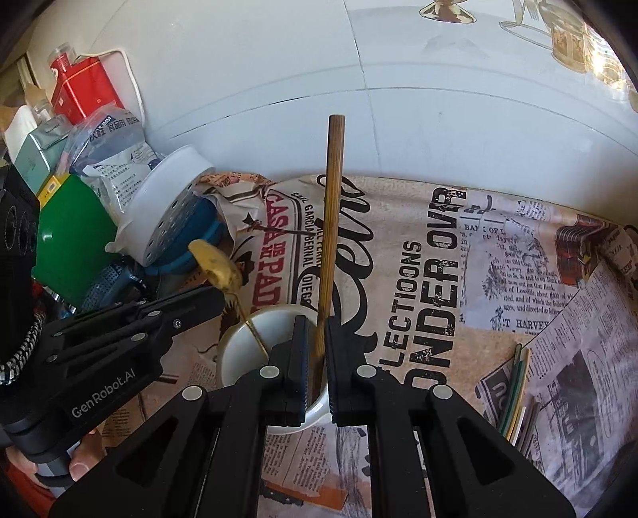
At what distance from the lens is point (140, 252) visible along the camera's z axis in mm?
263

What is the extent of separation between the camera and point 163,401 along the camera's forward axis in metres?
0.243

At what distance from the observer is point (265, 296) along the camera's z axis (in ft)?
0.996

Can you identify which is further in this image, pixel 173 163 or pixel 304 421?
pixel 173 163

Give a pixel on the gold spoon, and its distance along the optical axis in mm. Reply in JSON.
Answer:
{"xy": [217, 265], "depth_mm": 148}

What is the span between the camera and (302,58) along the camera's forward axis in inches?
7.99

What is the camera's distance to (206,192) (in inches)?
12.12

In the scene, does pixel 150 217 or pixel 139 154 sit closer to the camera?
pixel 150 217

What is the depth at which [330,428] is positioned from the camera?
191mm

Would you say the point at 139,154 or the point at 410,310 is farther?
the point at 139,154

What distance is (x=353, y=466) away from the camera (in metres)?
0.163

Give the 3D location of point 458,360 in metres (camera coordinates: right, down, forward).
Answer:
(0.142, 0.094, 0.194)

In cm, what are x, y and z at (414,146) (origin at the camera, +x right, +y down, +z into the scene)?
(12.3, -13.9, 25.3)

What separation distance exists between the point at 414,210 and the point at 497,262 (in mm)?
133

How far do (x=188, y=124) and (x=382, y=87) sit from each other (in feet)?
0.995

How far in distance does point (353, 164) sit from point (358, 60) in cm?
14.2

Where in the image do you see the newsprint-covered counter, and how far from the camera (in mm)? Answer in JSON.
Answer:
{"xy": [498, 287], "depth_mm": 220}

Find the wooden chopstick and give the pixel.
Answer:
[331, 223]

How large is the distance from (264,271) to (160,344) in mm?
241

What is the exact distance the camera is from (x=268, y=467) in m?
0.176
